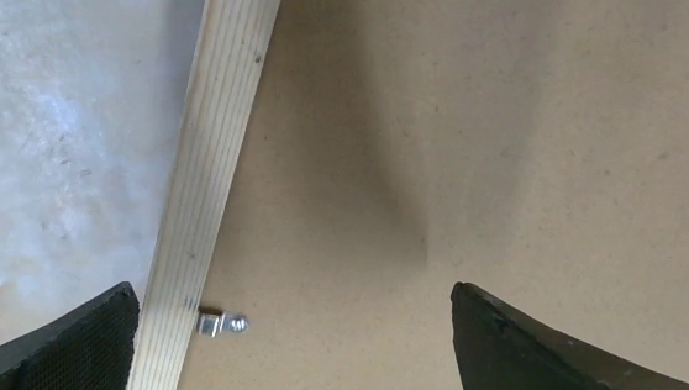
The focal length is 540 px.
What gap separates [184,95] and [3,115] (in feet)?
0.157

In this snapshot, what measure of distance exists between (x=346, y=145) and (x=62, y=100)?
7.6 centimetres

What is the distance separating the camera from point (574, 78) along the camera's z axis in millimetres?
149

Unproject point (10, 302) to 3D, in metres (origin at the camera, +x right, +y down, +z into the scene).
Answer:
(-0.108, 0.035, 0.160)

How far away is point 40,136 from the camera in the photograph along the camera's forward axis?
0.448ft

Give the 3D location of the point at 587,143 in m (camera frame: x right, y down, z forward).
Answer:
(0.068, -0.014, 0.158)

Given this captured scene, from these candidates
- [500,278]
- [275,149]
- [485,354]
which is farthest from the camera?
[500,278]

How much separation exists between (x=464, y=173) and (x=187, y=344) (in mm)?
103

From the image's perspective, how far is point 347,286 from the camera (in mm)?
169

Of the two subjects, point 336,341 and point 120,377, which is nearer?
point 120,377

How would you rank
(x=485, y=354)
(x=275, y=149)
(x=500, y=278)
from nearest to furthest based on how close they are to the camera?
1. (x=485, y=354)
2. (x=275, y=149)
3. (x=500, y=278)

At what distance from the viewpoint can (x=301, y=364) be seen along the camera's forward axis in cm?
18.1

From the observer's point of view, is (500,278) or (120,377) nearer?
(120,377)

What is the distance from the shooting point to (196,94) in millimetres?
133

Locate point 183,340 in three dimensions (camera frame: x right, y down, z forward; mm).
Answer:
(-53, 47, 167)

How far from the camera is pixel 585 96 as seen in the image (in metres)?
0.152

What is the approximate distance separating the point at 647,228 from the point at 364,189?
0.092 metres

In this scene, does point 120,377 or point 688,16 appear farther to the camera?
point 688,16

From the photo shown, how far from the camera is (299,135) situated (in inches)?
5.69

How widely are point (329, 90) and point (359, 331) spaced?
0.082 m

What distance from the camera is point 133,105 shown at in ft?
0.449

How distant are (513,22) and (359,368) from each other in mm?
119

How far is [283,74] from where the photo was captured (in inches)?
5.36
